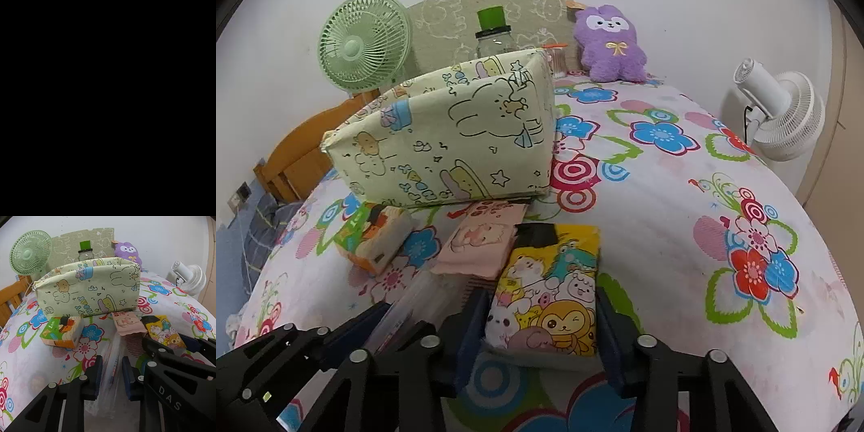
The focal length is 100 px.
Say the depth of the spot at (72, 296). In metres, please. Answer: Approximately 0.168 m.
distance from camera to the spot at (173, 278)? In metres, please. Answer: Approximately 0.711 m.
Determine whether the flowered tablecloth seen at (168, 309) is positioned at a distance of less than 0.09 m from the camera. Reply YES or NO. Answer: NO.
Is the gap between the camera and the spot at (106, 376) smaller than 0.045 m? Reply YES or NO. Answer: NO.
Please give distance of the spot at (173, 278) from the spot at (72, 296). In metres, please. Answer: Approximately 0.914 m.
Camera distance of the spot at (74, 271)? In metres, please. Answer: Approximately 0.138 m.
Depth of the spot at (187, 339) from the viewer? In metres, please. Answer: Approximately 0.107 m.
